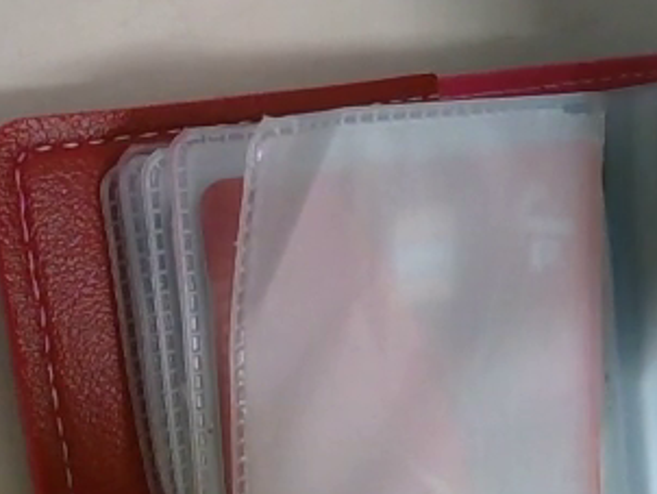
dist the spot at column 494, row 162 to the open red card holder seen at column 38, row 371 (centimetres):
5.7
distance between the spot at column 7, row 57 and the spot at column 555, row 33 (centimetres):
7.8
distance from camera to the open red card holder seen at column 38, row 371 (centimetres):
8.4
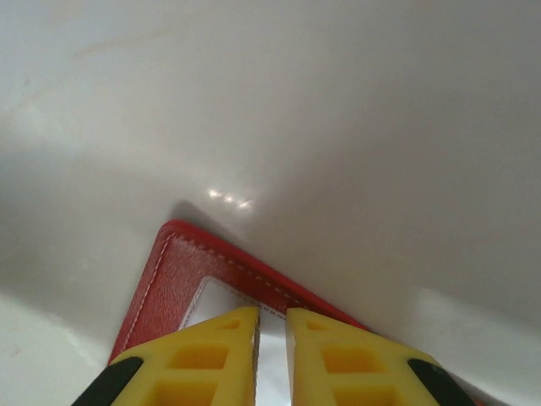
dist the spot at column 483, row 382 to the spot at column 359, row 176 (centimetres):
6.4
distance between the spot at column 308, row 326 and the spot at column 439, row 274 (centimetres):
3.3
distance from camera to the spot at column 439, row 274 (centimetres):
7.8
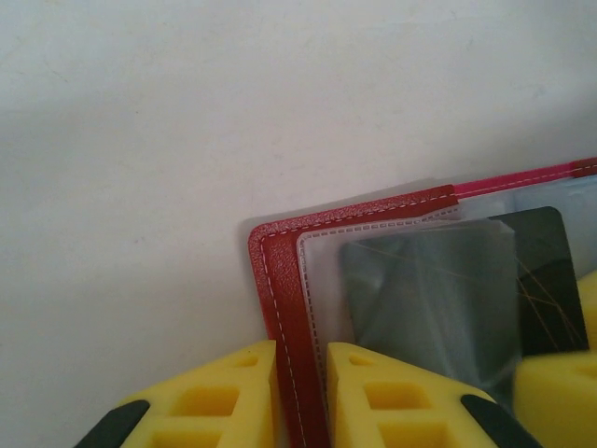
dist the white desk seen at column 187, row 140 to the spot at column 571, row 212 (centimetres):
11.5
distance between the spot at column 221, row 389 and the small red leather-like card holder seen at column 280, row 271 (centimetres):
3.2
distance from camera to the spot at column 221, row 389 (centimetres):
7.0
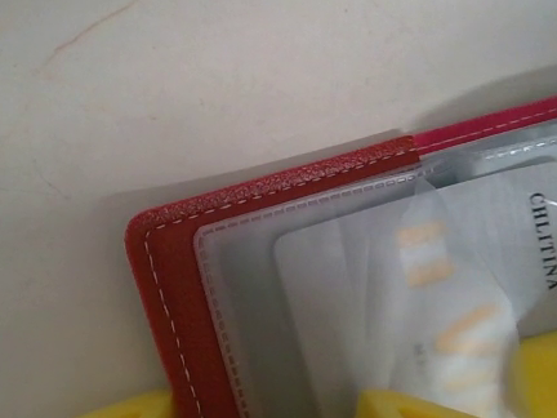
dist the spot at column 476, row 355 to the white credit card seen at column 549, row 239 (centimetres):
2.7
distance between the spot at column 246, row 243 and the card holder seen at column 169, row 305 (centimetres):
1.7
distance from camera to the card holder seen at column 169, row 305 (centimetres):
8.4
